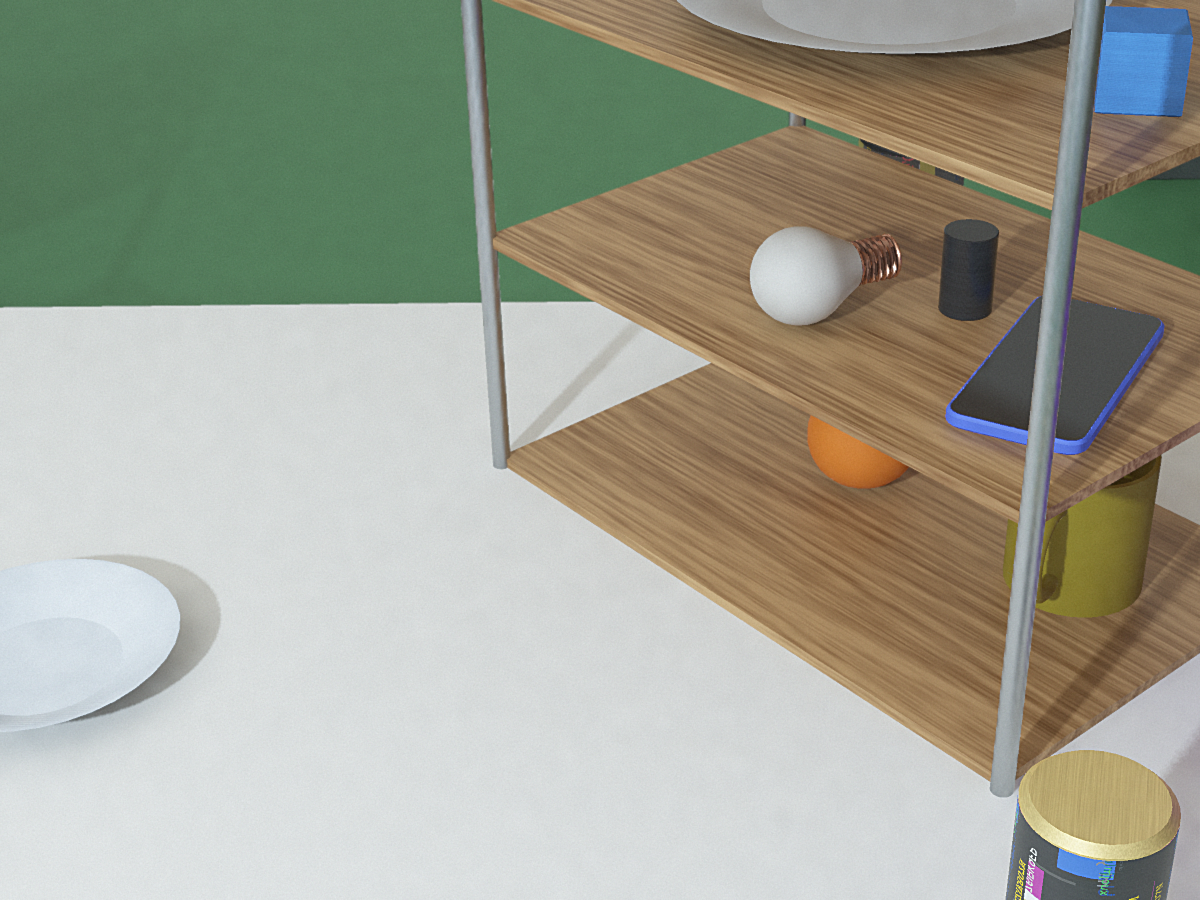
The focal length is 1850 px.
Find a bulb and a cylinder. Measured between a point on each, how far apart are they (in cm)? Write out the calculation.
Bulb: pixel (817, 271), depth ≈ 100.0 cm
Cylinder: pixel (968, 269), depth ≈ 101.7 cm
Gap in the image plane ≈ 8.5 cm
Depth gap = 101.7 − 100.0 = 1.7 cm
Total distance = √(gap in the image plane² + depth gap²) = √(8.5² + 1.7²) = 8.7 cm
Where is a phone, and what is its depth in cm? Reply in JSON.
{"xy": [1087, 378], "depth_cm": 95.8}
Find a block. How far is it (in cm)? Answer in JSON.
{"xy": [1143, 61], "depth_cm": 84.5}
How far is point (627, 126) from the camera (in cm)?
404.5
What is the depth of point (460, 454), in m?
1.249
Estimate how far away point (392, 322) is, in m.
1.418
